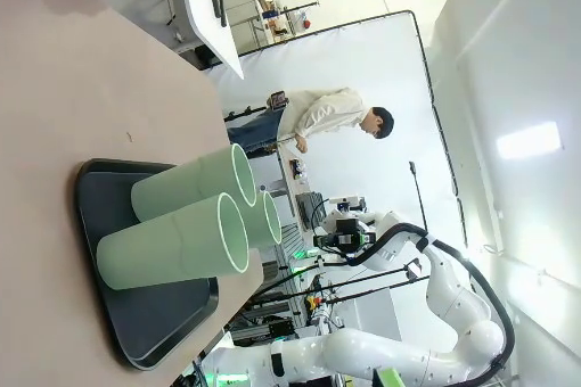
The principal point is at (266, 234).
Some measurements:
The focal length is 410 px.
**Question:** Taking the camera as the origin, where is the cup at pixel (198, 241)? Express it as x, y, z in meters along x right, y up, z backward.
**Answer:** (-0.067, -0.008, -0.393)

